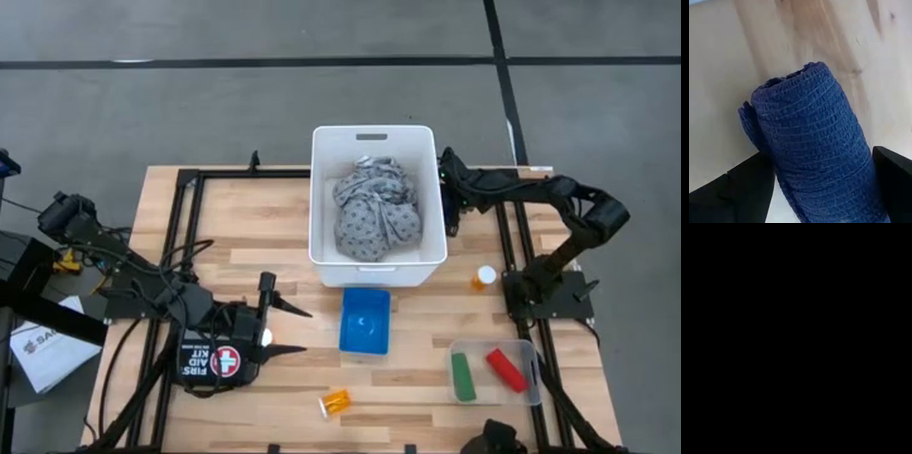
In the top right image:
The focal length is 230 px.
Fingertips to the dark blue bandage roll at (810, 143), what's the distance? -> Around 0.029m, I'd say.
